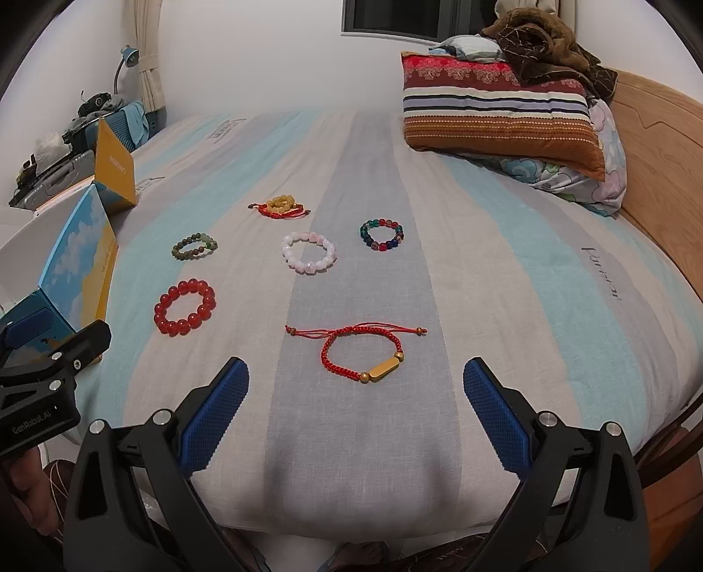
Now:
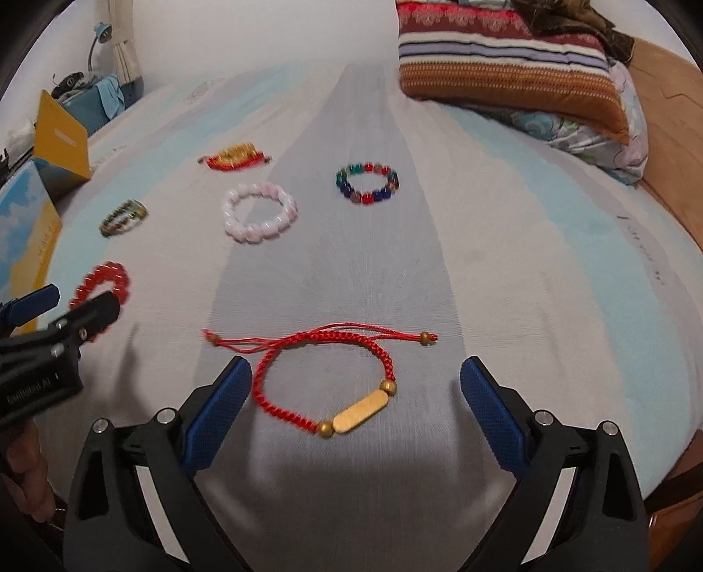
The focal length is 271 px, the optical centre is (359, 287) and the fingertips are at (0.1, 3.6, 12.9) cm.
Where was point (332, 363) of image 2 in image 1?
[366, 343]
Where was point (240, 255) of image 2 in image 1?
[302, 281]
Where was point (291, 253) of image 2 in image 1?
[335, 282]
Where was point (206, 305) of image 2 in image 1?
[282, 311]
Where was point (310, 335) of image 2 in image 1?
[353, 328]
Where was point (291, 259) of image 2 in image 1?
[336, 285]
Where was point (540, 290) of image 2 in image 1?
[498, 306]
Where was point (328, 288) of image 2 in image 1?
[360, 303]
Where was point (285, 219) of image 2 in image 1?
[330, 260]
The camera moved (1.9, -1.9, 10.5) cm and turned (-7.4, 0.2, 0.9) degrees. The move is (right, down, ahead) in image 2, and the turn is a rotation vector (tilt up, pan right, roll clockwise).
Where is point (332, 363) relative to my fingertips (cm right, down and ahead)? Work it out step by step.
Match in image 1: (366, 343)
Lens distortion: small
Corrected for the turn = (366, 343) rotated by (7.4, -0.2, -0.9) degrees = (366, 307)
Shift in y = 307 - 363 = -56 px
Pixels from centre = 307 - 287 = 20 px
Depth = (focal length × move down - pixels from centre × move ahead) / shift = (271 × (-1.9) - 20 × 10.5) / (-56) = (-514.9 - 210) / (-56) = -724.9 / (-56) = 12.9 cm
Right of the camera = (x - centre x) × depth / focal length = (332 - 359) × 12.9 / 271 = -1.3 cm
Down from the camera = (y - centre y) × depth / focal length = (363 - 287) × 12.9 / 271 = 3.6 cm
Offset = (right, down, depth) - fingertips = (-1.3, 3.6, 12.9) - (0.1, 3.6, 12.9) = (-1.4, 0.0, 0.0) cm
Between the fingers? yes
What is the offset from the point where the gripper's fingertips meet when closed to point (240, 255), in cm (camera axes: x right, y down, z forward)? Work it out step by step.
Match in image 1: (302, 281)
Lens distortion: too large to triangulate
Depth ≈ 17.1 cm
Right of the camera ≈ -8.0 cm
Down from the camera ≈ -2.1 cm
Offset = (right, down, depth) - fingertips = (-8.0, -2.1, 17.1) - (0.1, 3.6, 12.9) = (-8.1, -5.7, 4.2) cm
Between the fingers? no
